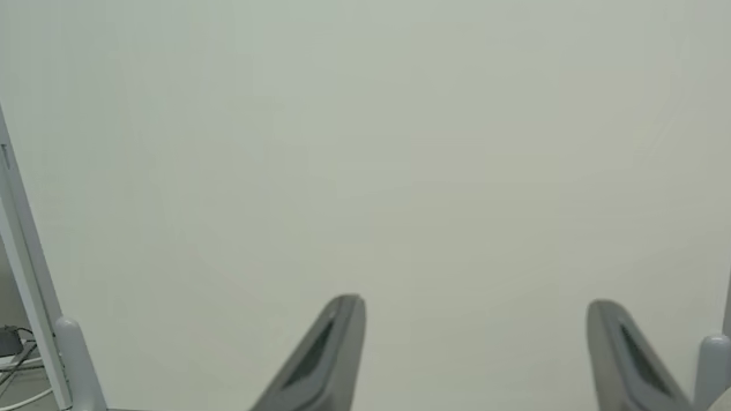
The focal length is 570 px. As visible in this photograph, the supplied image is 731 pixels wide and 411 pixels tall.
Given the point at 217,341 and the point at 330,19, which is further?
the point at 217,341

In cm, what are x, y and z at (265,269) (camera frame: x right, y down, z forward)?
(-13.7, 9.1, 82.3)

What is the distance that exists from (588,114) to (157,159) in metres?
0.559

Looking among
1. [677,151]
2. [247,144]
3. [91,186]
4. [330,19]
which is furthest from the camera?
[91,186]

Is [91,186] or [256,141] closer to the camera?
[256,141]

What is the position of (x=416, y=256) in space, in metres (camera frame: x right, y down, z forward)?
(0.066, 0.068, 0.749)

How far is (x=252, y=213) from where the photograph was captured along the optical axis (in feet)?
2.638

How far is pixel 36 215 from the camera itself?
35.82 inches

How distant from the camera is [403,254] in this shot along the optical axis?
2.473 ft

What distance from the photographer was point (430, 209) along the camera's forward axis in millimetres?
728

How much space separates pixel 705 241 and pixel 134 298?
80.4 centimetres

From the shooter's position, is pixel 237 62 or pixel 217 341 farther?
pixel 217 341

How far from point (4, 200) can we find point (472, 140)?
2.315 ft

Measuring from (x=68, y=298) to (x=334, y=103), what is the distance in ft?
1.746

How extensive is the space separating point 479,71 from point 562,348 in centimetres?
37.5

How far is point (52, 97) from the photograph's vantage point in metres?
0.845

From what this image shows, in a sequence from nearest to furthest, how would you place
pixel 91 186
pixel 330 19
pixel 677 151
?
pixel 677 151
pixel 330 19
pixel 91 186

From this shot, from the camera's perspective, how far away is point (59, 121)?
854 mm

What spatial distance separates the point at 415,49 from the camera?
68.3 cm

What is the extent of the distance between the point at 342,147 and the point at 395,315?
0.237 metres

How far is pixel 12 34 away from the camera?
838 millimetres

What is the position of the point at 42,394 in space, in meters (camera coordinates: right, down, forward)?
(-0.640, 0.381, 1.214)

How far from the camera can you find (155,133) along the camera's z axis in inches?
32.06
